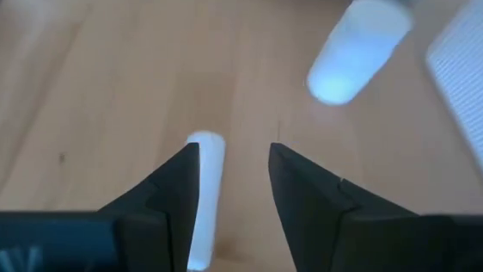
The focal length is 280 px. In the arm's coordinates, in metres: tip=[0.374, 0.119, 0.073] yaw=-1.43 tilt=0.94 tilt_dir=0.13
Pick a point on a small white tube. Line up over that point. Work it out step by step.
Small white tube: at (373, 27)
Where the gripper would land: (223, 215)
Error right in the image ≈ 0.085 m
Error up in the image ≈ 0.087 m
Image right, in the arm's axes = (cos(yaw), sin(yaw)) = (cos(-1.43), sin(-1.43)) = (0.140, -0.990)
Image up, in the arm's axes = (-sin(yaw), cos(yaw)) = (0.990, 0.140)
Move = error right × image right + error up × image up = 0.085 × (0.140, -0.990) + 0.087 × (0.990, 0.140) = (0.098, -0.072) m
New position = tip + move = (0.374, 0.119) + (0.098, -0.072) = (0.472, 0.047) m
Length of the move = √(0.098² + (-0.072)²) = 0.122 m
Lined up before the move (within 0.02 m)? 0.122 ≥ 0.02, so no
